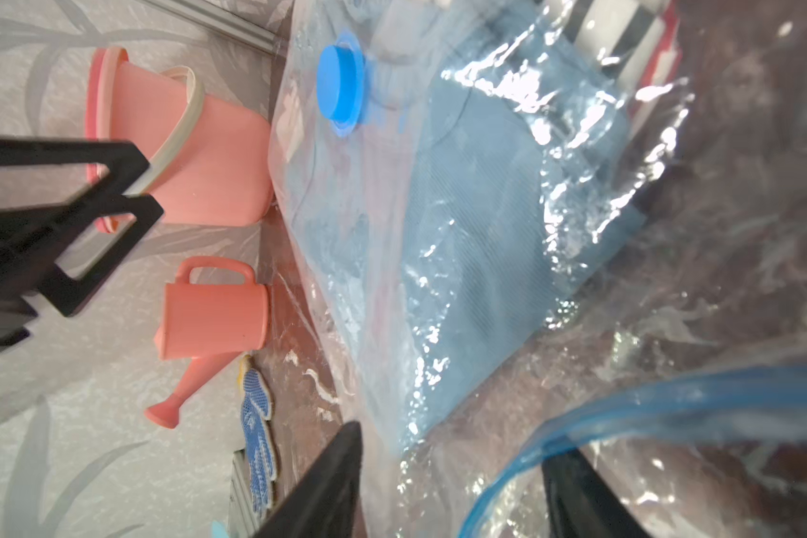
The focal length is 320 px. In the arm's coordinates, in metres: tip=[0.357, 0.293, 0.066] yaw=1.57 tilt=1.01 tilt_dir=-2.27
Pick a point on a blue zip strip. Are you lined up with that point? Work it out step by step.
Blue zip strip: pixel (694, 401)
Spot straight below the gripper: (554, 399)
Offset right in the picture ≈ 0.046 m
Offset up in the picture ≈ 0.010 m
Picture right, in the arm's axes = (cos(yaw), sin(yaw)) = (cos(1.57), sin(1.57)) = (0.001, 1.000)
Picture up, in the arm's axes = (-sin(yaw), cos(yaw)) = (-1.000, 0.001)
Move = offset right × picture right + offset up × picture up = 0.046 × (0.001, 1.000) + 0.010 × (-1.000, 0.001) = (-0.010, 0.046) m
New position = tip + move = (0.357, 0.293) + (-0.010, 0.046) = (0.347, 0.339) m
Distance to move = √((-0.010)² + 0.046²) = 0.047 m
Lined up (within 0.02 m)? 0.047 ≥ 0.02, so no
